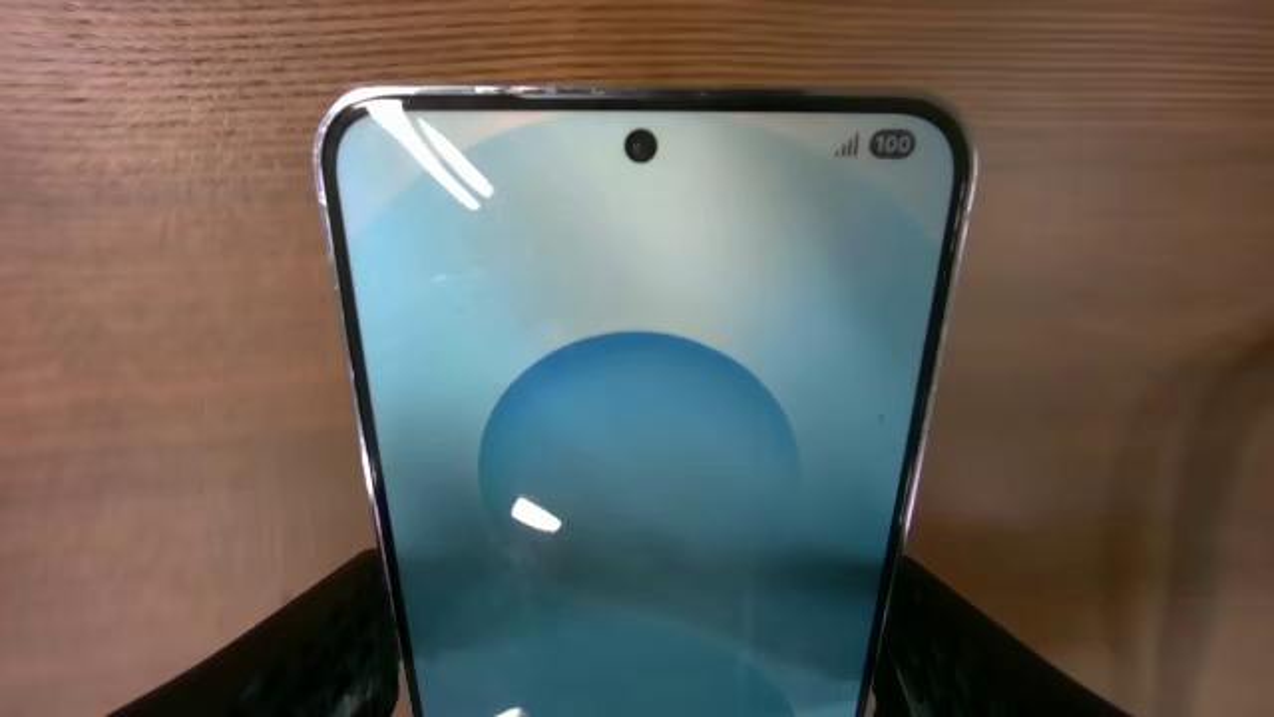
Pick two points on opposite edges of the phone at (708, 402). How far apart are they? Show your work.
Physical size ≈ 7.2 cm
Edges: (357, 402), (928, 402)
Size in the image = 928 − 357 = 571 px
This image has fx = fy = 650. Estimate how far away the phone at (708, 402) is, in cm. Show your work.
Depth = focal length × physical size / size in the image = 650 × 7.2 / 571 = 8.2 cm
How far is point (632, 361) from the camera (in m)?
0.079
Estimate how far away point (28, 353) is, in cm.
13.7
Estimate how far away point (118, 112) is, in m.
0.123
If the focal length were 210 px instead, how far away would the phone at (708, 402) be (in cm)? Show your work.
Depth = focal length × physical size / size in the image = 210 × 7.2 / 571 = 2.6 cm
